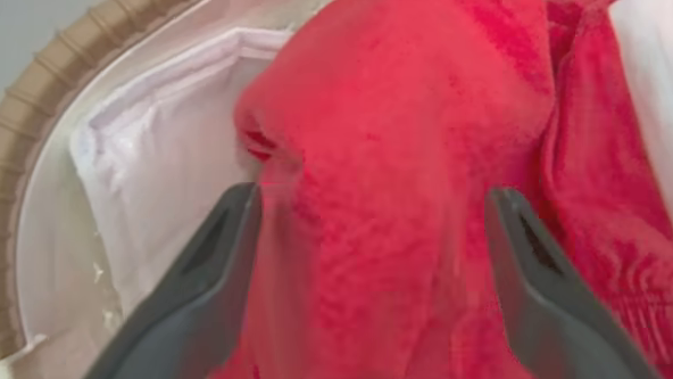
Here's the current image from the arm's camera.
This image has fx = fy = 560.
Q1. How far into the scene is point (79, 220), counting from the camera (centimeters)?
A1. 13.4cm

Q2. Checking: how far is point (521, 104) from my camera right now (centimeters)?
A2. 14.2cm

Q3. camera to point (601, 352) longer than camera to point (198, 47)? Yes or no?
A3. no

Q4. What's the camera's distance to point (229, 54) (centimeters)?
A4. 15.4cm

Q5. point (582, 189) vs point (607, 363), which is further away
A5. point (582, 189)

